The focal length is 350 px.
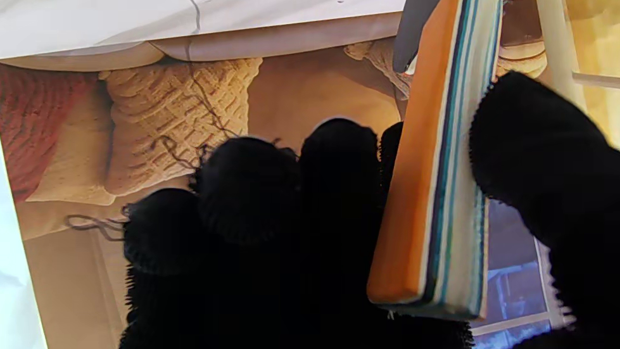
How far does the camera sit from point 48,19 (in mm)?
329

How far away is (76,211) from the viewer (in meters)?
0.53

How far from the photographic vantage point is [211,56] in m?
0.54

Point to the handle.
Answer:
(436, 158)

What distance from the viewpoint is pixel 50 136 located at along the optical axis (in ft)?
1.69

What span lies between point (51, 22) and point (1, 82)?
9.18 inches

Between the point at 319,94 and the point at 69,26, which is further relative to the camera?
the point at 319,94

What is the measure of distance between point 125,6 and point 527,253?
0.60 metres

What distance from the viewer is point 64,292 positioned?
510mm

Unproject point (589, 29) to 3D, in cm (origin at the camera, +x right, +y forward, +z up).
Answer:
(47.0, 54.0, 24.4)

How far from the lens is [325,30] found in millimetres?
514

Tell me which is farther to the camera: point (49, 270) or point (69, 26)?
point (49, 270)

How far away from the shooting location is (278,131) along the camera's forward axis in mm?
549

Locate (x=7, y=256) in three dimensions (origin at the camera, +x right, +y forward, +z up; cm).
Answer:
(-67.6, 82.7, -18.5)

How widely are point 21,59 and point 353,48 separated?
0.45 m

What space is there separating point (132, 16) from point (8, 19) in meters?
0.10

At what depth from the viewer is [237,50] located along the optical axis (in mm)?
534

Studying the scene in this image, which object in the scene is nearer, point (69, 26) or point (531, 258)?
point (69, 26)
